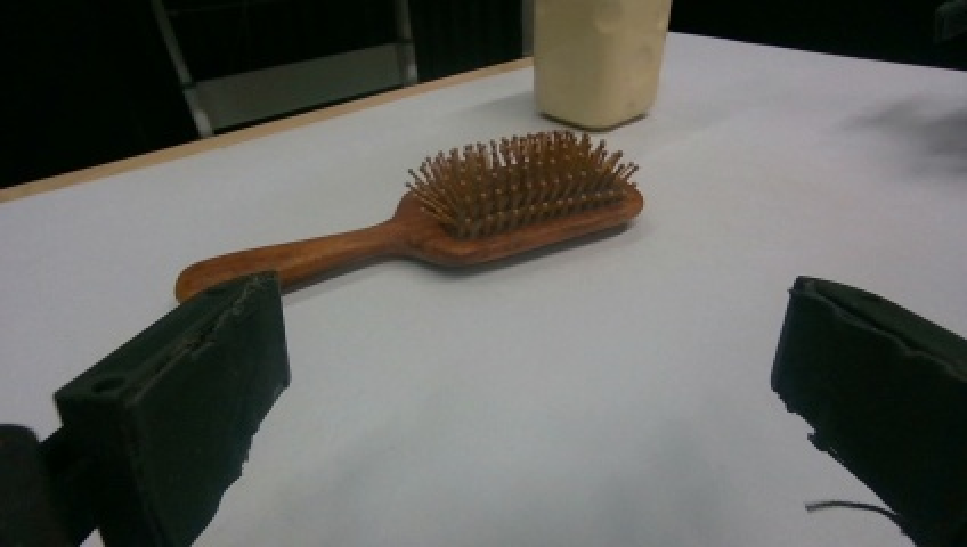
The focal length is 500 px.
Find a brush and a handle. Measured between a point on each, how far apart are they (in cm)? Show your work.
Brush: pixel (509, 197), depth ≈ 25.6 cm
Handle: pixel (304, 258), depth ≈ 23.6 cm
Offset across the image ≈ 10.4 cm
Depth offset = 25.6 − 23.6 = 2.0 cm
Distance = √(offset across the image² + depth offset²) = √(10.4² + 2.0²) = 10.6 cm
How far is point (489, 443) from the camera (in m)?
0.17
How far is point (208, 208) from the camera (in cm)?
31.9
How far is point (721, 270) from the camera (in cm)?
24.2
